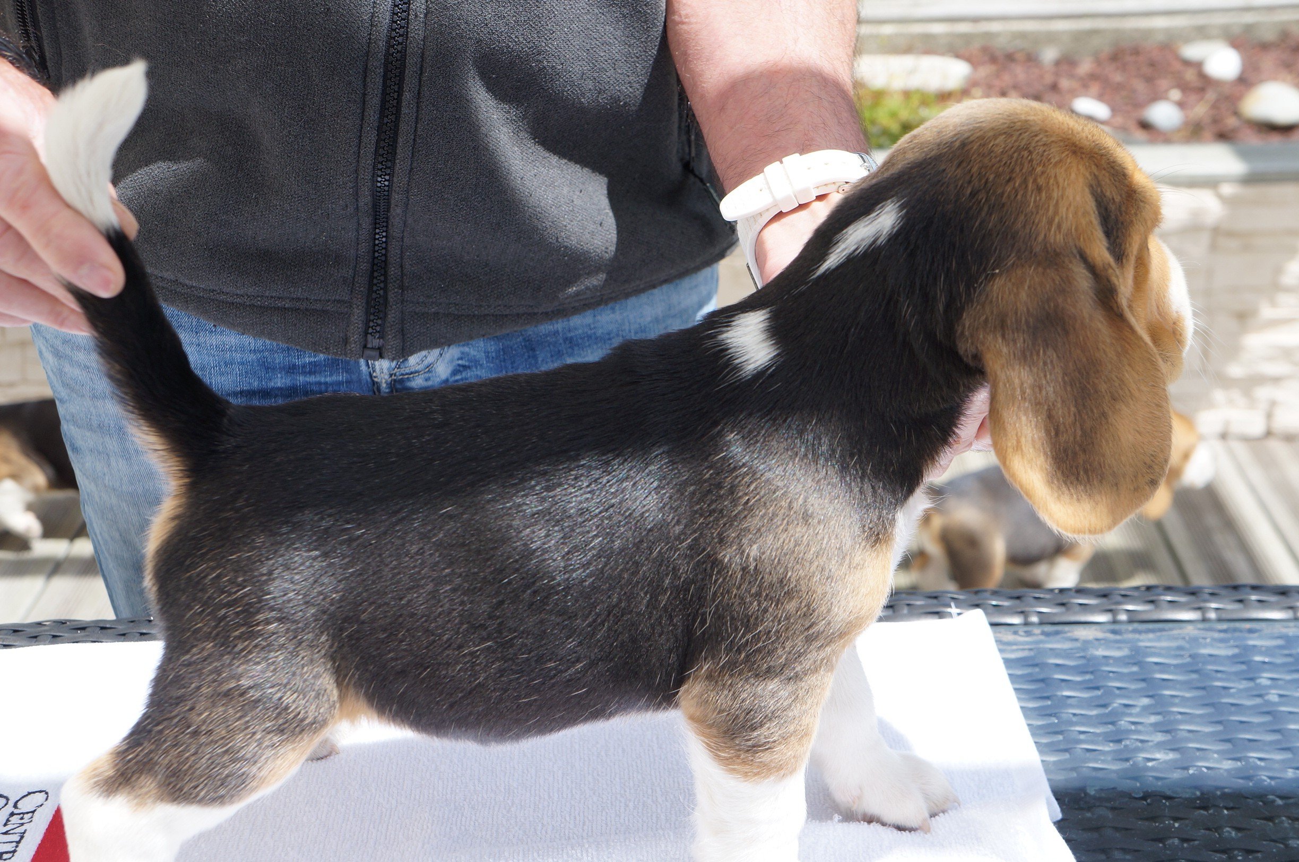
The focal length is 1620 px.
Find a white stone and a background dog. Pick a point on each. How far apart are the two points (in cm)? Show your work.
White stone: at (912, 71), depth ≈ 185.4 cm
Background dog: at (1018, 533), depth ≈ 135.4 cm
Offset in the image plane ≈ 49.7 cm
Depth offset = 185.4 - 135.4 = 50.0 cm
Straight-line distance = √(offset in the image plane² + depth offset²) = √(49.7² + 50.0²) = 70.5 cm
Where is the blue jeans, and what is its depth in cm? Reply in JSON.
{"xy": [296, 376], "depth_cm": 83.7}
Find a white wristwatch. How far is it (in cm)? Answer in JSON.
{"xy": [789, 191], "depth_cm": 75.4}
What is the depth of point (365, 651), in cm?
62.8
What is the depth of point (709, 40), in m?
0.799
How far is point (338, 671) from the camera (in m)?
0.631
